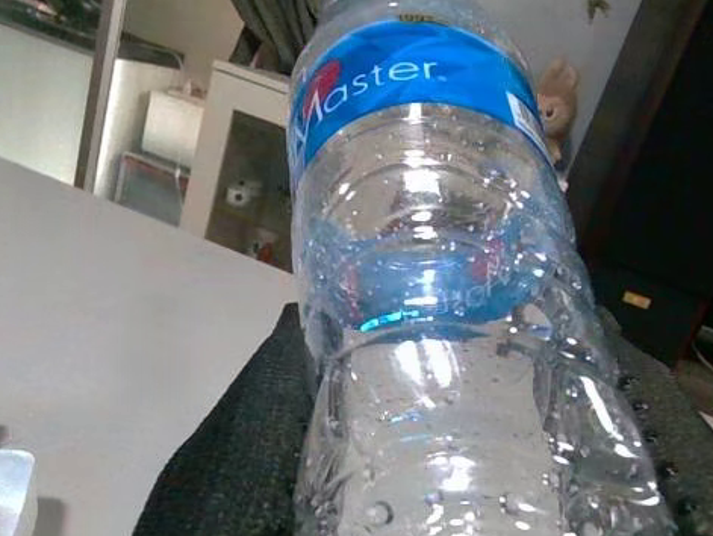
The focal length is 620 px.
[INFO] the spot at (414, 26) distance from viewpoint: 10.5cm.
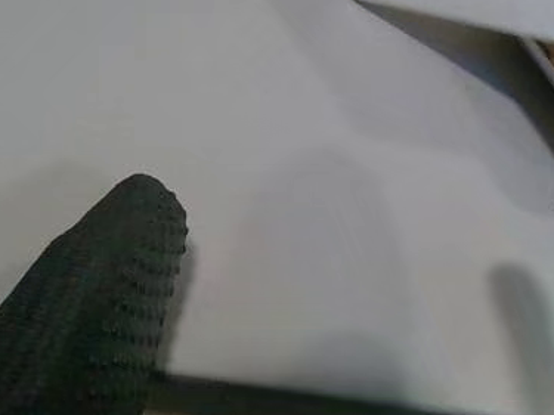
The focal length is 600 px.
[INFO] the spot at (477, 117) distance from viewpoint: 17.8cm.
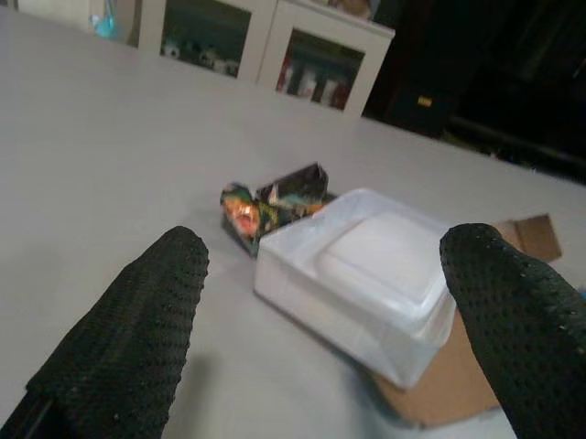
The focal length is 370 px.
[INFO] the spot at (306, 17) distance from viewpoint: 100.4cm.
